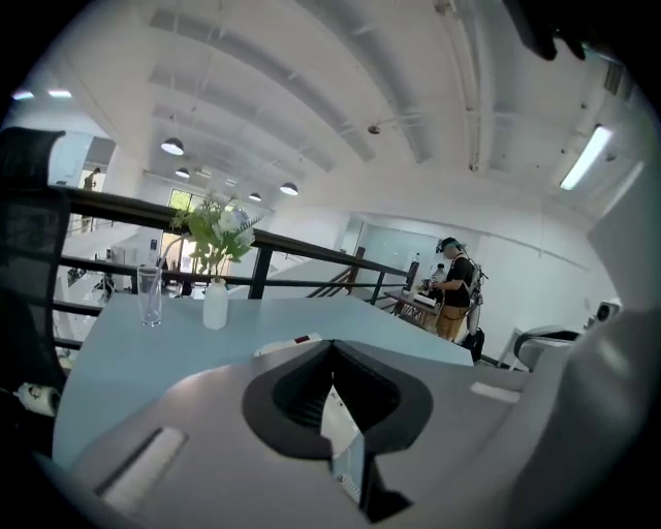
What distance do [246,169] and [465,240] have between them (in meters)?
7.218

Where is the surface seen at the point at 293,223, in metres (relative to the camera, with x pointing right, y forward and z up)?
(-1.331, 5.640, 1.485)

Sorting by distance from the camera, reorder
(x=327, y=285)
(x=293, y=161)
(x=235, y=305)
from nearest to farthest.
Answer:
(x=235, y=305) < (x=327, y=285) < (x=293, y=161)

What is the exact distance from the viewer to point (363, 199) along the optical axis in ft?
12.559

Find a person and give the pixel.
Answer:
(454, 293)

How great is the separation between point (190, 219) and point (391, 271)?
1974mm

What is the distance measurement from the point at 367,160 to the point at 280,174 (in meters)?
3.115

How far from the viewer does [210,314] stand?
32.3cm

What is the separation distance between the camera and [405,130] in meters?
2.116

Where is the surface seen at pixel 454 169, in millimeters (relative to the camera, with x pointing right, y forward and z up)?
(2599, 2434, 1944)

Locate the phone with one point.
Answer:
(287,343)

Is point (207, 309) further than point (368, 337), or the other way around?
point (368, 337)

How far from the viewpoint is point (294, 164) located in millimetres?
4604

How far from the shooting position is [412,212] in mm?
3001

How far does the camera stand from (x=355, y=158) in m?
3.832

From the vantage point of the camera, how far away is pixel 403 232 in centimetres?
478.8

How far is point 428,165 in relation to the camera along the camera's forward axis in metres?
2.817

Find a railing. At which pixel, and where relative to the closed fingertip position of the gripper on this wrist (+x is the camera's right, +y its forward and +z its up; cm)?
(310,253), offset (-11.5, 75.0, 10.8)

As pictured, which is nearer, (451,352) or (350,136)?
(451,352)

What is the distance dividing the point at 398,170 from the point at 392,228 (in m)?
2.094
